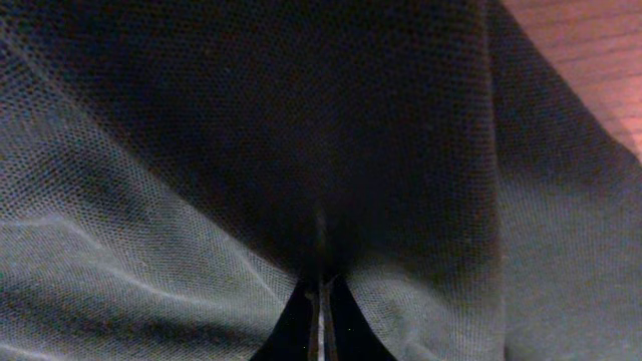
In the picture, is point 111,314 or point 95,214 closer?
point 95,214

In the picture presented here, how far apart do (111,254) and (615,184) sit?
14.4 cm

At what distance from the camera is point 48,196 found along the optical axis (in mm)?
79

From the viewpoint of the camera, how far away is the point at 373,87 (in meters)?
0.070

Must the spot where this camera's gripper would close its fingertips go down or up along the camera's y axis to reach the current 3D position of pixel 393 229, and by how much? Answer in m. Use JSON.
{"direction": "up", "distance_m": 0.021}

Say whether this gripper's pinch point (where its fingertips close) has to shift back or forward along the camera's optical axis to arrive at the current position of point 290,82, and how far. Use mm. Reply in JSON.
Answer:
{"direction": "back", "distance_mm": 24}

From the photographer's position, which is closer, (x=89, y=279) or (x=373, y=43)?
(x=373, y=43)

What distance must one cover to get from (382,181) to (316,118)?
23 mm

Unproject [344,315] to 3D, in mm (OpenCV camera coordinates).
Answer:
(5, 28, 67)

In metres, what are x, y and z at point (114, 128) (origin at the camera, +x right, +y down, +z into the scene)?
(-0.045, -0.011, 0.072)

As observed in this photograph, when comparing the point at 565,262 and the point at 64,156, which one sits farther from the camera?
the point at 565,262

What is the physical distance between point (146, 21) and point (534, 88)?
0.284 feet

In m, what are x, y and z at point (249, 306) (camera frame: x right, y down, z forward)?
(-0.023, 0.043, 0.110)

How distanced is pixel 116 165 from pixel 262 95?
0.135 ft

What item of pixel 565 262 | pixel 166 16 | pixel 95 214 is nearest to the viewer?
pixel 166 16

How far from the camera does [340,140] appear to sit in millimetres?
78

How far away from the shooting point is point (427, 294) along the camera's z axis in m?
0.101

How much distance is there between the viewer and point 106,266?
0.097 metres

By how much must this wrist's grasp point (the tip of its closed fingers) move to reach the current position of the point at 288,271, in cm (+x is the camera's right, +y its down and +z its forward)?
(-0.9, -0.7, 0.5)

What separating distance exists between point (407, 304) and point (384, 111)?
0.223 feet

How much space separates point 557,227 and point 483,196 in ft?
0.121

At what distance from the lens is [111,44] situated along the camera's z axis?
0.064 metres

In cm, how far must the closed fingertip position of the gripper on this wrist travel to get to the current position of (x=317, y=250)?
1.4

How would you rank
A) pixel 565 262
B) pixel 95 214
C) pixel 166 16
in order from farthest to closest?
pixel 565 262 > pixel 95 214 > pixel 166 16

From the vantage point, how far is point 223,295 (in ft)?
0.349

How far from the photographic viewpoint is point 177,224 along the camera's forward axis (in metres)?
0.091

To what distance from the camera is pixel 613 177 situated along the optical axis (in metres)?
0.091
